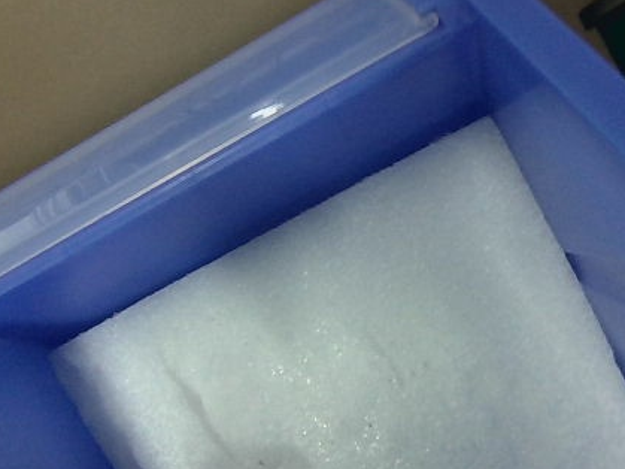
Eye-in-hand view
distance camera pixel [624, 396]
21.4 cm

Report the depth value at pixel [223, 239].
22.2 cm

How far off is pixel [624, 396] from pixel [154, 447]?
15.6 cm

